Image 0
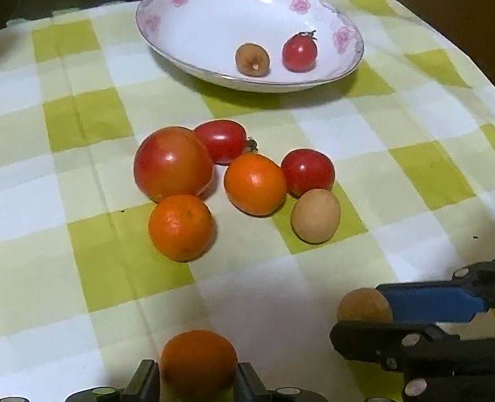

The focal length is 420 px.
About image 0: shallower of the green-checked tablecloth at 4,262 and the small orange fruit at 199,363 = the small orange fruit
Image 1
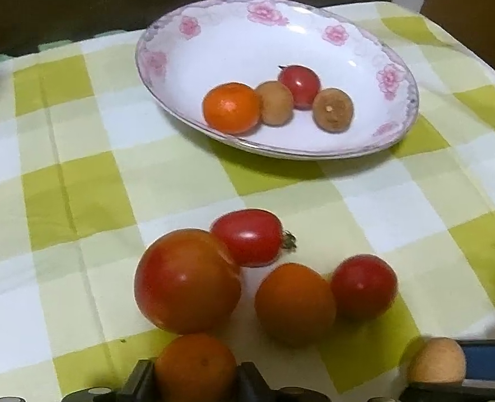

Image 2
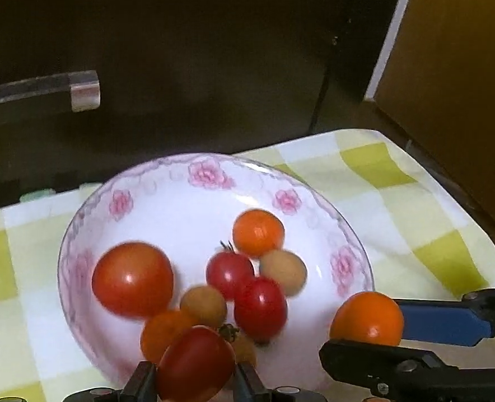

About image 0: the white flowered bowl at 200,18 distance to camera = 352mm
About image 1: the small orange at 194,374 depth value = 130mm
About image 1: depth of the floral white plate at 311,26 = 316mm
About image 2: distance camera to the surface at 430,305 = 163mm
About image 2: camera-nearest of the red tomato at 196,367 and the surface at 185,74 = the red tomato at 196,367
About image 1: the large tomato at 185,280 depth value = 149mm
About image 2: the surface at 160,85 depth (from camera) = 274mm
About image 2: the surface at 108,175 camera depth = 304mm
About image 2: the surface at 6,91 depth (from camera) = 213mm
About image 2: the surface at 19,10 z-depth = 195mm
